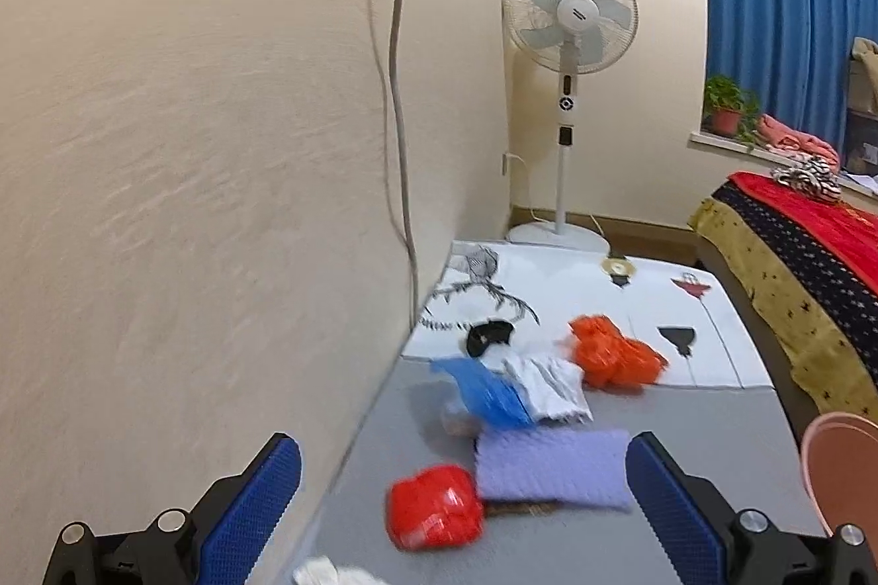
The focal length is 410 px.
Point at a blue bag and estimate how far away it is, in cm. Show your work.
Location: (489, 388)
Opposite edges: (457, 358), (517, 429)
Apparent size = √((517 − 457)² + (429 − 358)²) = 93 px
Real size ≈ 8.4 cm
Depth = focal length × real size ÷ apparent size = 410 × 8.4 ÷ 93 = 37.0 cm
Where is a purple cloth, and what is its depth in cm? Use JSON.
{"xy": [550, 468], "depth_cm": 32.2}
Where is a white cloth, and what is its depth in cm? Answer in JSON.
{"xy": [548, 385], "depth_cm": 39.5}
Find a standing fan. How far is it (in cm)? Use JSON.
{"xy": [566, 15], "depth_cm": 93.7}
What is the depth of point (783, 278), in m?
0.684
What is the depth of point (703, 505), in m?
0.071
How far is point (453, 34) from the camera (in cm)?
53.2
